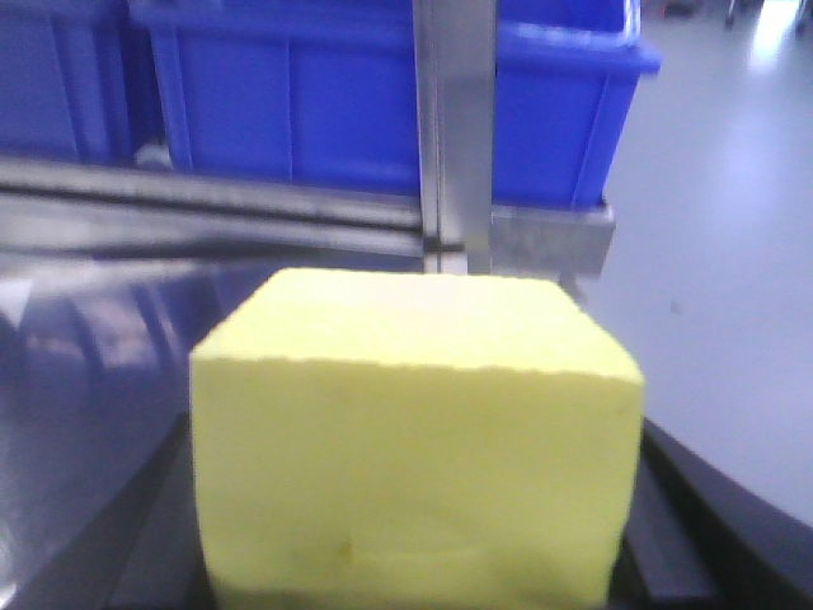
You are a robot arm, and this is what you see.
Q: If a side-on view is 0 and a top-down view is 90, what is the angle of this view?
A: about 35 degrees
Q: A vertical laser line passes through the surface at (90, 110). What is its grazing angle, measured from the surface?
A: about 1 degree
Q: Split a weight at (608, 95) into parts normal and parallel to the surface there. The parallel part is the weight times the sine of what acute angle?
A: about 86 degrees
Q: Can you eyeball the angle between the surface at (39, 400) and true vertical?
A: about 90 degrees
